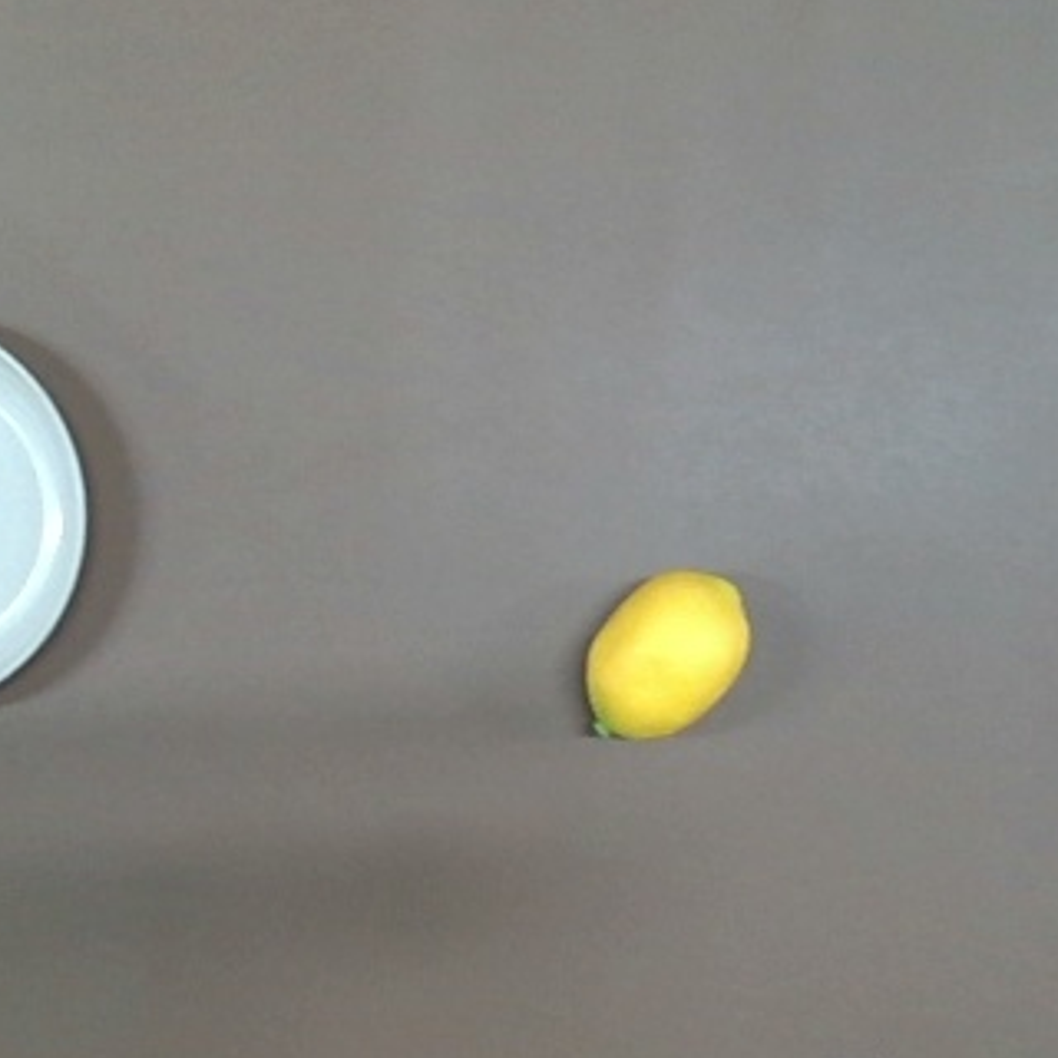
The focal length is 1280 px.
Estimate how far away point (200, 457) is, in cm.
63.7
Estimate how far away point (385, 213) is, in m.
0.624
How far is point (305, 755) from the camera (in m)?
0.644
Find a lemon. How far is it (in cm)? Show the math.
Pixel: (672, 646)
Edges: (586, 654), (745, 654)
Size in pixels = 745 − 586 = 159 px
Real size ≈ 7.2 cm
Distance = focal length × real size ÷ size in pixels = 1280 × 7.2 ÷ 159 = 58.0 cm
